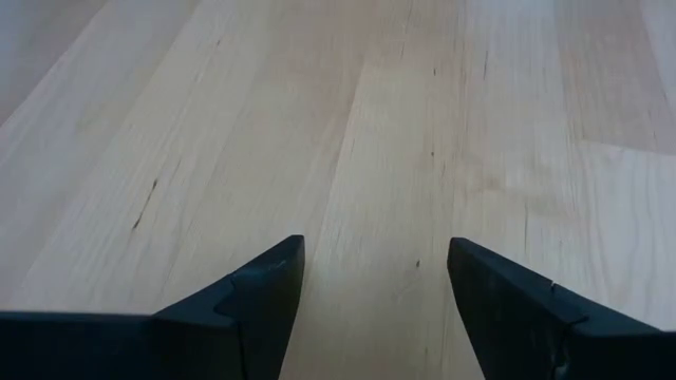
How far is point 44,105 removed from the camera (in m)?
0.149

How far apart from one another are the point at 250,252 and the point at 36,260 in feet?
0.243

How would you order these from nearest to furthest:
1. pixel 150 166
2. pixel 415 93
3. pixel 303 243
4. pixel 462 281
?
pixel 462 281 → pixel 303 243 → pixel 150 166 → pixel 415 93

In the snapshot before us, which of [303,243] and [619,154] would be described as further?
[619,154]

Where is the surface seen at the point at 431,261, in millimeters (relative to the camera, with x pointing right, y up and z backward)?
(32, -24, -121)

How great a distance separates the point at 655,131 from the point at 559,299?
0.137m

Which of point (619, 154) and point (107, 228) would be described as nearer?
point (107, 228)

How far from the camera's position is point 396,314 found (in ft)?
0.370

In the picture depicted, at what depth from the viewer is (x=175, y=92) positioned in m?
0.154

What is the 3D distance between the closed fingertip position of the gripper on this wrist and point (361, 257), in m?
0.013

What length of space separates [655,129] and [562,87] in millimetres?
43

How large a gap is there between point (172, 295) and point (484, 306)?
96 mm

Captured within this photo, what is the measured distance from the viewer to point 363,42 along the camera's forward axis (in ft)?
0.564

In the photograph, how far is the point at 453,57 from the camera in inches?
6.65

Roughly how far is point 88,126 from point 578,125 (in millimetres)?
214

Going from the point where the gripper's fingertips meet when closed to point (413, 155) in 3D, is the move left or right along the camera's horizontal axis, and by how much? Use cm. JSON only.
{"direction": "right", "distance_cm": 2.0}

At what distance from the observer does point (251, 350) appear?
0.066m

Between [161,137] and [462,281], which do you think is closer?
[462,281]

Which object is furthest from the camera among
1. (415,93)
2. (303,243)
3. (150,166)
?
(415,93)

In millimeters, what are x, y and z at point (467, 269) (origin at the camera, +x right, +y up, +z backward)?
(33, -20, -90)

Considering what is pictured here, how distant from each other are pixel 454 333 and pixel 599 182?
0.089 meters

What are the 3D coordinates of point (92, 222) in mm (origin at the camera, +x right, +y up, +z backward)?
(-91, -10, -124)

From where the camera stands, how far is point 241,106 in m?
0.151

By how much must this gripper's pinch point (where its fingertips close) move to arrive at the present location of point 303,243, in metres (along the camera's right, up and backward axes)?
(-0.023, 0.003, -0.004)

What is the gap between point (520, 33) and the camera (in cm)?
17.9

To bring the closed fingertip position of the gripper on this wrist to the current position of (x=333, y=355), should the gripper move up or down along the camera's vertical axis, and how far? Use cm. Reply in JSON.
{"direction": "down", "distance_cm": 3.1}

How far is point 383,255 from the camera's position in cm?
12.2
